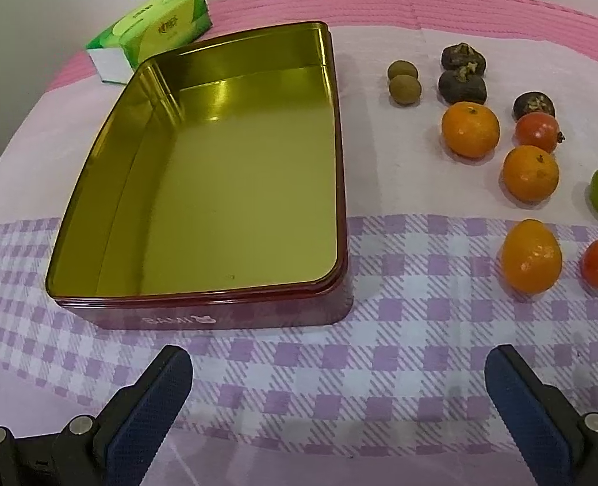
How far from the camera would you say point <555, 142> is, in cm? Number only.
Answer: 19.0
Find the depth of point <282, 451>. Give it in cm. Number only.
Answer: 15.1
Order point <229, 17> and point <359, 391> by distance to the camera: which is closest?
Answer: point <359, 391>
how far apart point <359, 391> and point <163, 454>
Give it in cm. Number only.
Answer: 11.3
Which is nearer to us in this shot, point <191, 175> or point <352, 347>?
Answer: point <352, 347>
